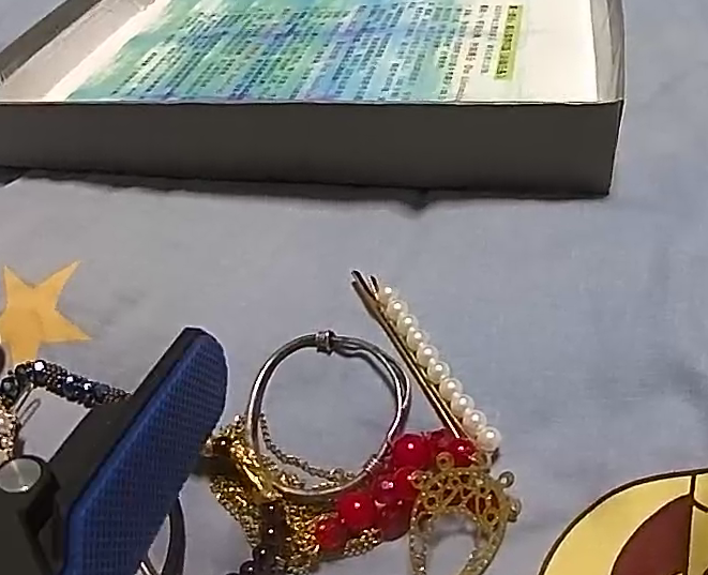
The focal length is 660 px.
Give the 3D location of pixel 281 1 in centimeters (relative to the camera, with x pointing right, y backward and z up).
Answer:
(-4.7, -35.9, 16.3)

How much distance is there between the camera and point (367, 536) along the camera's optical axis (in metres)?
0.153

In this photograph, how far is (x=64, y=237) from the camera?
238 mm

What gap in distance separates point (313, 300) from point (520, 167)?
7.7 cm

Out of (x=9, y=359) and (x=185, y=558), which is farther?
(x=9, y=359)

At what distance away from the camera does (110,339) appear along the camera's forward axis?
206mm

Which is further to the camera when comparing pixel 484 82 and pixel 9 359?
pixel 484 82

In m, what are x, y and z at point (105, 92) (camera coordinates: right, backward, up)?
(-0.132, -0.315, 0.093)

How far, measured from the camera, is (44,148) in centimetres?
25.9

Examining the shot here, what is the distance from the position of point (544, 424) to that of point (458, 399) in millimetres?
22

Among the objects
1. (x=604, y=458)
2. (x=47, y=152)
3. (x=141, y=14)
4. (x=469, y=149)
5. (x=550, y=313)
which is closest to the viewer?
(x=604, y=458)

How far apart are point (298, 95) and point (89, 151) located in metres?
0.095

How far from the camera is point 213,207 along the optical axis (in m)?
0.235

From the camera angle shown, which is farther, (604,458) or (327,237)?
(327,237)

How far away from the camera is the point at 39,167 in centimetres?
27.0

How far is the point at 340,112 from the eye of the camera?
20.4cm

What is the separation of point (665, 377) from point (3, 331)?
214 mm

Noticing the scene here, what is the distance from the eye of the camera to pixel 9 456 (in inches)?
7.22

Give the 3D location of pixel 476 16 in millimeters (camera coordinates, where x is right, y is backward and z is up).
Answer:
(59, -306, 135)

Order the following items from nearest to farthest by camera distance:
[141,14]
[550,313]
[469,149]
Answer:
[550,313], [469,149], [141,14]

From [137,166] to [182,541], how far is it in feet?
0.481

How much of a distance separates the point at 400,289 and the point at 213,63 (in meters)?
0.186

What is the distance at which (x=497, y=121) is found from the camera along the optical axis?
19.2 cm
